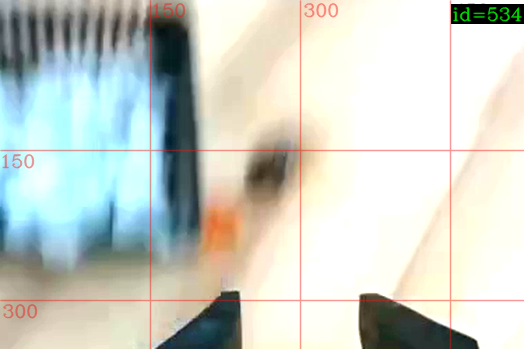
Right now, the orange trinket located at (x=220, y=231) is 12.5 cm from the gripper tips.
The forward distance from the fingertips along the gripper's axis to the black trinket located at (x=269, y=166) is 14.3 cm.
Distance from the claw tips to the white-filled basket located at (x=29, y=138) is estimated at 17.5 cm.
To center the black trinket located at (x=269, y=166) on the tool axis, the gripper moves 1.1 cm left and 0.9 cm up.
